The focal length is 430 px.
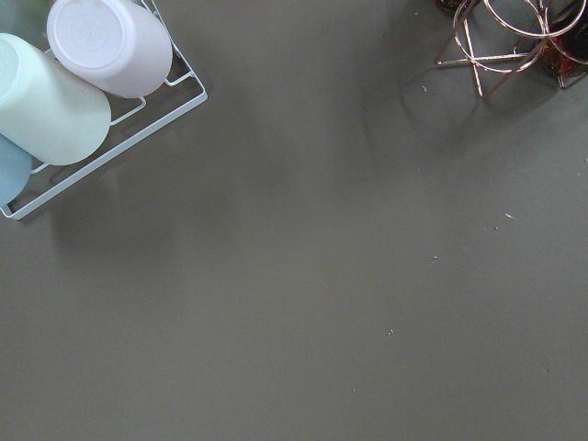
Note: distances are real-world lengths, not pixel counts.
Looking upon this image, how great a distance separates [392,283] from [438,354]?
0.256ft

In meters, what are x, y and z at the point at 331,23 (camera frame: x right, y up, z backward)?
(0.039, 0.210, -0.450)

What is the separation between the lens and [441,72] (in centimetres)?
44.5

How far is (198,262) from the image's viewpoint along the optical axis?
1.346 ft

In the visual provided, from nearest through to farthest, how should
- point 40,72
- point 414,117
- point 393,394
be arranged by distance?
point 40,72, point 393,394, point 414,117

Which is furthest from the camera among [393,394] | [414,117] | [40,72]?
[414,117]

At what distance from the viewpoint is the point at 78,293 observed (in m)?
0.403

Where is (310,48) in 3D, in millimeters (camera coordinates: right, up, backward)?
(17, 182, -445)

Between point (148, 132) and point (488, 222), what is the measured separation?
0.348 meters

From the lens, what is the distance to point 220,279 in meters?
0.408

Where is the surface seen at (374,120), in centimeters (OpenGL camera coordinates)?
(8.1, 10.4, -43.5)

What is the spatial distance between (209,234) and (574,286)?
35.9 cm

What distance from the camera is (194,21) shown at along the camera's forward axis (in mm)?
447

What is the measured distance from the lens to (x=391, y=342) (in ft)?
1.323

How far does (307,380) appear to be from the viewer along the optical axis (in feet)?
1.301

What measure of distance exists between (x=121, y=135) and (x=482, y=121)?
36.6 centimetres

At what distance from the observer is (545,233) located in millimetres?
422

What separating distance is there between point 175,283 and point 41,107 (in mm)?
190

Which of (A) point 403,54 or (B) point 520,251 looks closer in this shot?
(B) point 520,251

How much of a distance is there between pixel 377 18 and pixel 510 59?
146 millimetres

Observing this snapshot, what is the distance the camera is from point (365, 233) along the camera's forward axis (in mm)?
418

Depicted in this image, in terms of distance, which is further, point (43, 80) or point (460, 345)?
point (460, 345)

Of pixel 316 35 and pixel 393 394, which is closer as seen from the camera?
pixel 393 394
